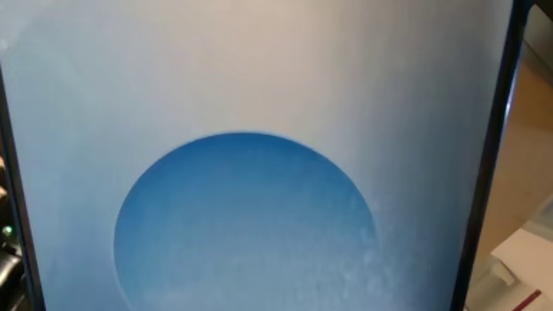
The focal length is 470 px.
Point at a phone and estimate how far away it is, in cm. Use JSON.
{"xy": [252, 88], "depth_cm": 6.9}
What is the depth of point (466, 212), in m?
0.08
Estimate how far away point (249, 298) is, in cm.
8.1
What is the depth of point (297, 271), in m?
0.08
